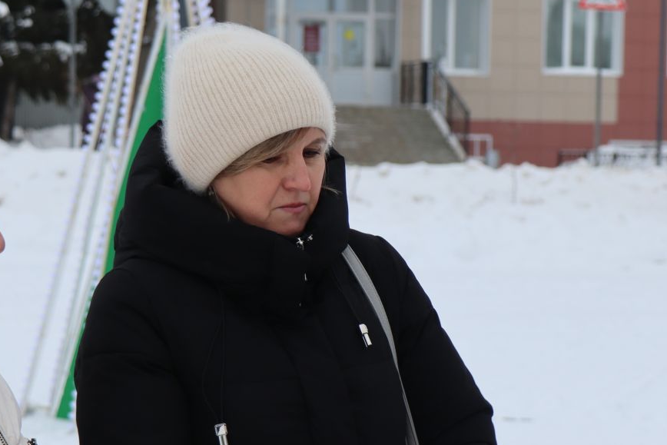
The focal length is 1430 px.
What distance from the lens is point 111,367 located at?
2124 mm

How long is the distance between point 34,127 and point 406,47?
8141 millimetres

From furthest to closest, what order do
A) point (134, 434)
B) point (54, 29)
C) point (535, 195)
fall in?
point (54, 29), point (535, 195), point (134, 434)

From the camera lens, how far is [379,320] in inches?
90.2

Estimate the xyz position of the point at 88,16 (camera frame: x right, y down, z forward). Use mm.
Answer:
(-3966, -3334, 23928)

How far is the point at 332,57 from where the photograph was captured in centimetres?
2694

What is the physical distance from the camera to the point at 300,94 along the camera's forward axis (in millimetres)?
2254

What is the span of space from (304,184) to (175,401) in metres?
0.40

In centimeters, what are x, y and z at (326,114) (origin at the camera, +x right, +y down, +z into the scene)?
(-1, -17, 233)

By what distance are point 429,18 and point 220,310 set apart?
25343 millimetres

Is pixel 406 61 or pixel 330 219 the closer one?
pixel 330 219

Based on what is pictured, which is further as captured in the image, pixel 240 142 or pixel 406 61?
pixel 406 61

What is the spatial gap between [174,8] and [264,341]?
4.71m

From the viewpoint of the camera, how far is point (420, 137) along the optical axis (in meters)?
24.5

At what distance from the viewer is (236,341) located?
7.08ft

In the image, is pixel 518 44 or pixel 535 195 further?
pixel 518 44

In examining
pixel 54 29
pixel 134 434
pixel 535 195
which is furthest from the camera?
pixel 54 29

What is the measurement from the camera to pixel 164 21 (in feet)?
22.0

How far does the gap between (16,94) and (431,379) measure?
23260mm

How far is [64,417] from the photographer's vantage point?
22.6 ft

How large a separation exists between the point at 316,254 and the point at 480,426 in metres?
0.42

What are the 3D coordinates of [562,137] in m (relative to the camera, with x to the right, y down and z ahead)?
(4.43, -1.64, 27.65)

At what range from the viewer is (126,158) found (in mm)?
6689
